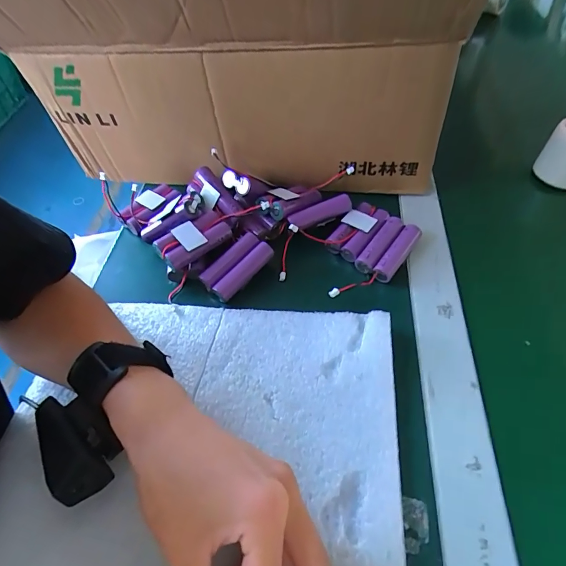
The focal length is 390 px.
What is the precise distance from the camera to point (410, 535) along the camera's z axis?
0.24m

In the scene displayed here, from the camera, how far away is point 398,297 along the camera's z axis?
34.9 cm

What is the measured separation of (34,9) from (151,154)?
147mm

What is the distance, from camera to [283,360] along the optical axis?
11.99 inches

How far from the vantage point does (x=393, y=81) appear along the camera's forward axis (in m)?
0.37

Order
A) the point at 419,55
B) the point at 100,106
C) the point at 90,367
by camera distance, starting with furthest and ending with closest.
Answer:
the point at 100,106
the point at 419,55
the point at 90,367

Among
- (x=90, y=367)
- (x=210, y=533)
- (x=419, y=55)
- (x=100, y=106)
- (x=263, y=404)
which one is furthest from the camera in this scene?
(x=100, y=106)

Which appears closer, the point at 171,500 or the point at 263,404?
the point at 171,500

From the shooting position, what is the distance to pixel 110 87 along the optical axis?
1.207 feet

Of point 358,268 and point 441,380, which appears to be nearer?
point 441,380

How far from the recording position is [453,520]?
0.25 metres

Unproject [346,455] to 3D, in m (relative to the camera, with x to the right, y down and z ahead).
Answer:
(0.042, 0.115, 0.260)

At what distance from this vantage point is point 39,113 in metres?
2.01

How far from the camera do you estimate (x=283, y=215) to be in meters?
0.38

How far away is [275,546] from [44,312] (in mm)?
216

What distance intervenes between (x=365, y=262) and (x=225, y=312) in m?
0.13

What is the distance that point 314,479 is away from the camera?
253mm

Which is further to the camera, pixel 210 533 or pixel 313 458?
pixel 313 458

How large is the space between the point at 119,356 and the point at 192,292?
131mm

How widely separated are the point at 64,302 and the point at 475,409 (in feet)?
1.02

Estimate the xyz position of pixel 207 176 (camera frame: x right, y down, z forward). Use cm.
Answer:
(-7.5, -10.5, 38.6)

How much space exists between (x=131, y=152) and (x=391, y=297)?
0.31 meters

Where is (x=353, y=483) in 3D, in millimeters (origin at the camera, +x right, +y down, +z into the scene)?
(46, 129, 252)
